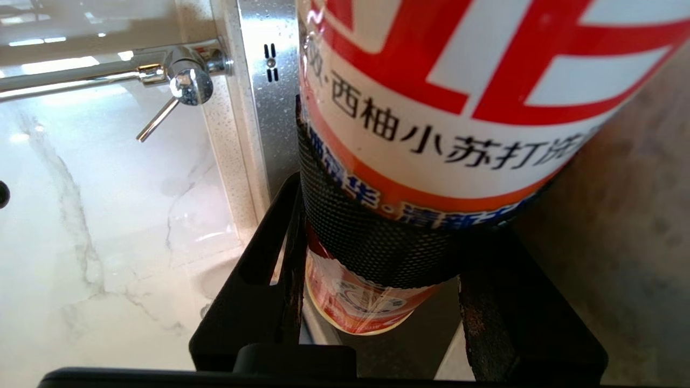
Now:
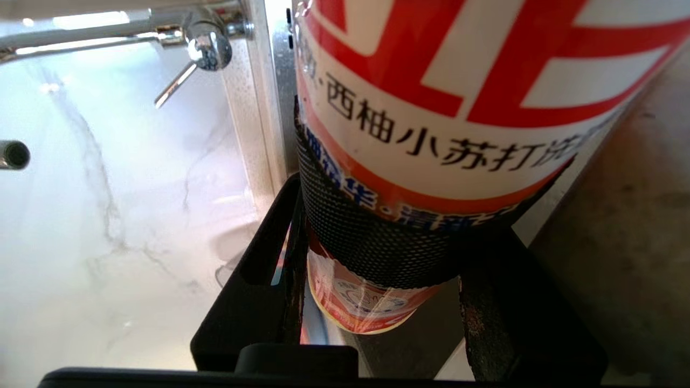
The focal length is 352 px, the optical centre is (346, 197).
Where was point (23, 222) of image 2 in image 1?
out of view
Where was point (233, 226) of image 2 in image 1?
[218, 262]
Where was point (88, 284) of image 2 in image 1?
[63, 335]
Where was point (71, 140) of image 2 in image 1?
[49, 182]
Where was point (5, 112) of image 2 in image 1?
out of view
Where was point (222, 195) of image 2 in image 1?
[205, 231]
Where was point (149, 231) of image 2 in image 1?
[129, 273]
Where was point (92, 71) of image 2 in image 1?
[72, 113]
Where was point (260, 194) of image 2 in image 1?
[244, 227]
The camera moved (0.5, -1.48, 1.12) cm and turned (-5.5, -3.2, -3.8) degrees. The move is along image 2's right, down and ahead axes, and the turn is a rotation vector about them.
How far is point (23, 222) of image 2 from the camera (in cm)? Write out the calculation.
Match in image 1: out of view, so can't triangulate
Estimated depth ≈ 57.2 cm
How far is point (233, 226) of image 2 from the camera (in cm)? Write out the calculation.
Match in image 1: (218, 262)
Lens distortion: small
Without the rotation = (218, 262) rotated by (5.5, 3.2, 3.8) degrees = (238, 219)
Disparity in y = 219 - 226 = -7 px, too small to triangulate
Estimated depth ≈ 80.0 cm
